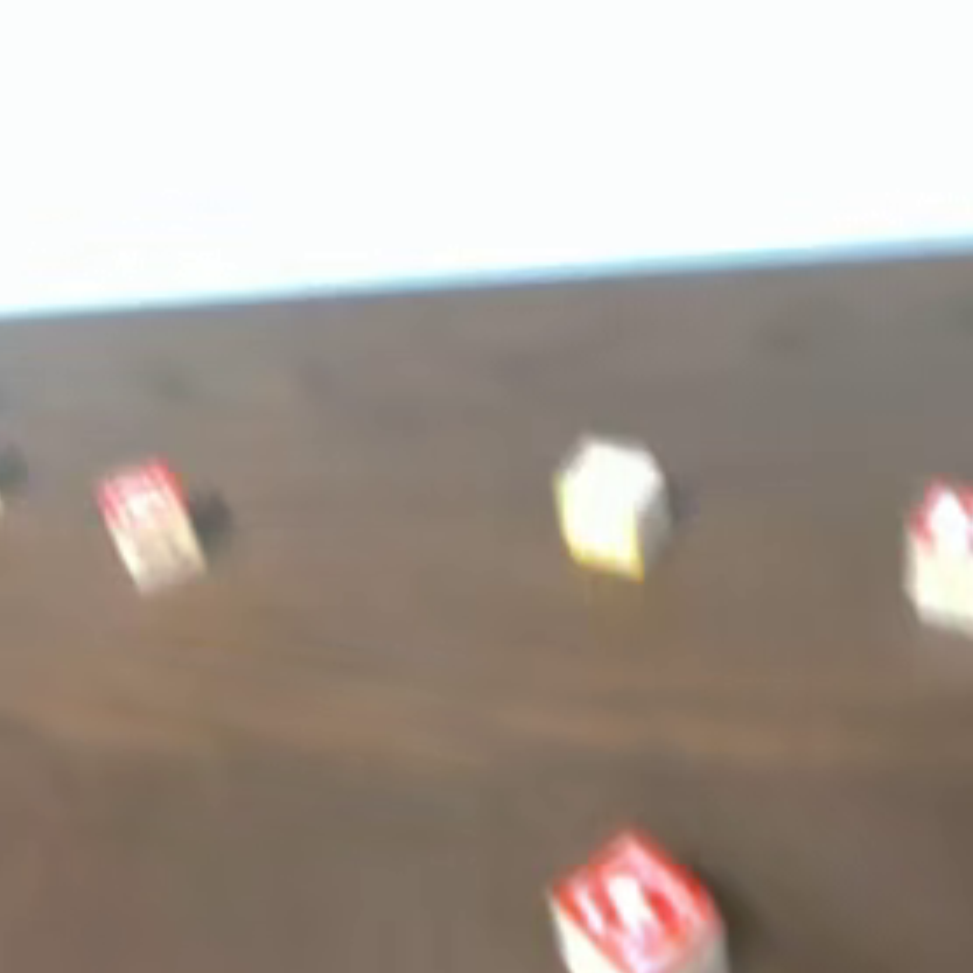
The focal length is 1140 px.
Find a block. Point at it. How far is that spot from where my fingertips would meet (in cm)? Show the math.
Where the fingertips would meet: at (462, 786), depth ≈ 9.5 cm
Block: at (635, 915), depth ≈ 28.0 cm
Ahead = object depth − fingertip depth = 28.0 − 9.5 = 18.5 cm
Right of the fingertips ≈ 4.2 cm
Down from the fingertips ≈ 10.0 cm
Total distance = √(ahead² + right² + down²) = √(18.5² + 4.2² + 10.0²) = 21.4 cm
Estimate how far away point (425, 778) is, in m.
0.364
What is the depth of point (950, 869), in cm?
30.8
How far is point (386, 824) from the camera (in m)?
0.350
